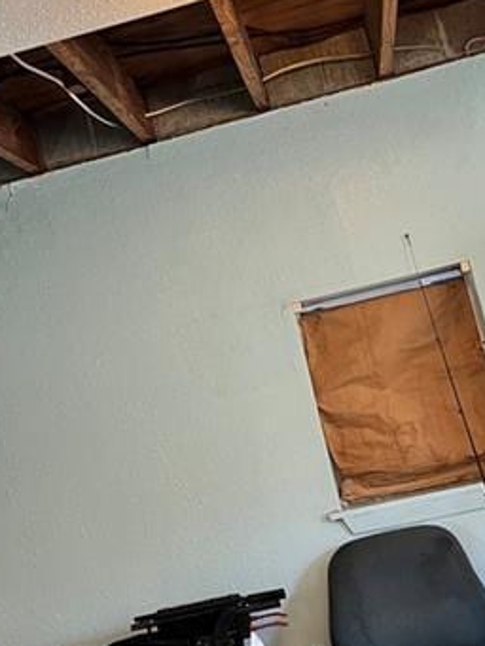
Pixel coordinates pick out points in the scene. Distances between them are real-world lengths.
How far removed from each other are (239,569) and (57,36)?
6.22 feet

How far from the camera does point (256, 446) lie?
358 cm

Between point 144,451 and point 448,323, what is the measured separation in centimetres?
110

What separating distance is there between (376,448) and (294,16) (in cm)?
143

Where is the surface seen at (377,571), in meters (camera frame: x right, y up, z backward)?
(0.42, -0.77, -3.41)

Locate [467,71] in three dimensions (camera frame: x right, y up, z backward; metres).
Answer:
(0.74, 0.83, -3.55)

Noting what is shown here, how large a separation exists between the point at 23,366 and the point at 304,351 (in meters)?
0.97

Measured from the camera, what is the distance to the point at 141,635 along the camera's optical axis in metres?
3.38

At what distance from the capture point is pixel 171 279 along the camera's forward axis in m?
3.64

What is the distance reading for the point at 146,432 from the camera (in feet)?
11.9

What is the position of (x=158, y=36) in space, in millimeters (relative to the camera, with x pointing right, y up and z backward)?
(-261, 887, -3261)

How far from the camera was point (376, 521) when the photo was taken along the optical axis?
3.52 meters

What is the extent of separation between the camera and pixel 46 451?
3.67 m

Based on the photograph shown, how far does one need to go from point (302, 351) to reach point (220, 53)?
1.02 meters

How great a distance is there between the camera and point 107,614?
11.9ft

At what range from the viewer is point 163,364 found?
3628 millimetres

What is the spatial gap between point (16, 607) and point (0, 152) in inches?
61.2

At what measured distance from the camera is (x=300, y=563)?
11.6 feet
